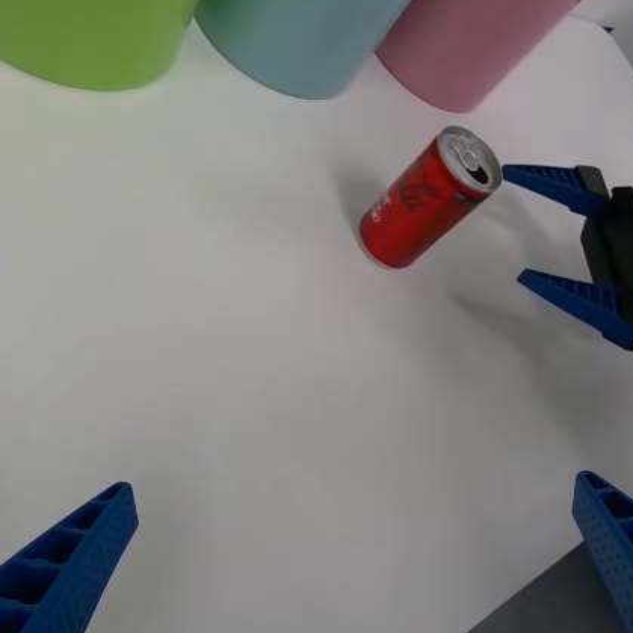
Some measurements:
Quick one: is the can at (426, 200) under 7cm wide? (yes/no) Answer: Yes.
